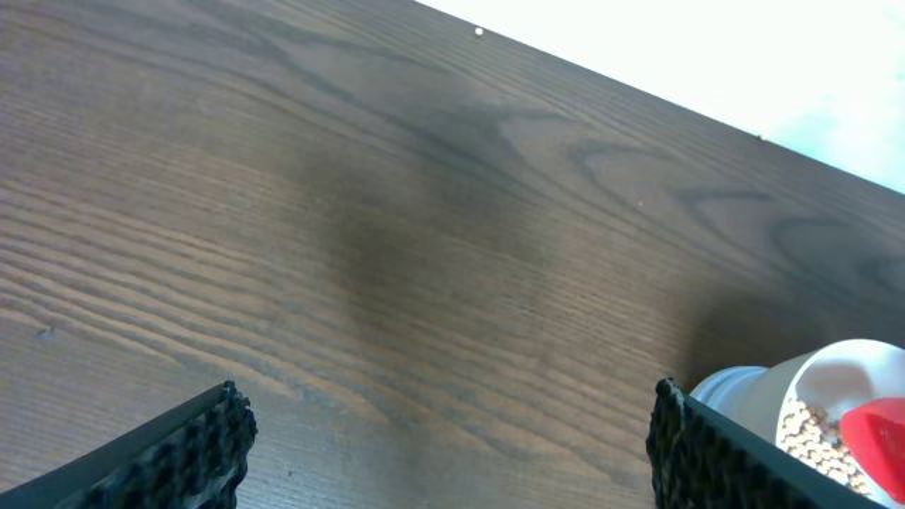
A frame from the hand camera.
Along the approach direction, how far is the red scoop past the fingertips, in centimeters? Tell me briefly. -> About 11.9 cm along the axis.
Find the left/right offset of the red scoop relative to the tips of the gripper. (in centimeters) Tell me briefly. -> Just about 23.5 cm to the right.
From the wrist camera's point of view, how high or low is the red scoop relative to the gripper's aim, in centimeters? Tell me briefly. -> Nudge it 12.7 cm down.
